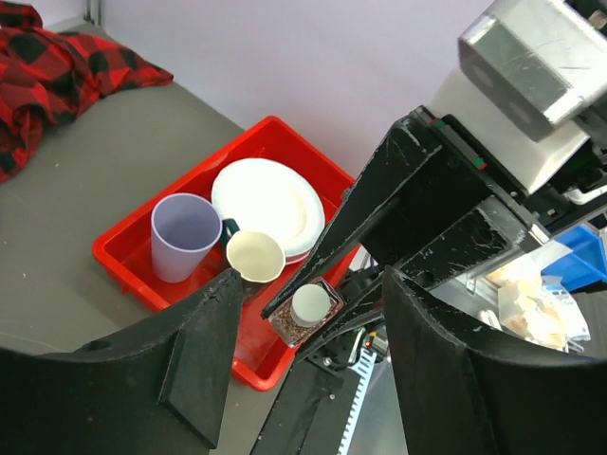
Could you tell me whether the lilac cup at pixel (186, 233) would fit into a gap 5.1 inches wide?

Yes.

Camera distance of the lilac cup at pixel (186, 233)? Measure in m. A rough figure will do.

Somewhere near 0.53 metres.

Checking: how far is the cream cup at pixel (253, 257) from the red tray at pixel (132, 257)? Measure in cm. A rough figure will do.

Best guess: 18 centimetres.

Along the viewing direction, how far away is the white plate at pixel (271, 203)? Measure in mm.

About 689 millimetres from the camera.

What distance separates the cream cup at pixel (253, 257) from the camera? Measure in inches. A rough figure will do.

Maybe 20 inches.

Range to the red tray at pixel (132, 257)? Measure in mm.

The depth is 540 millimetres.

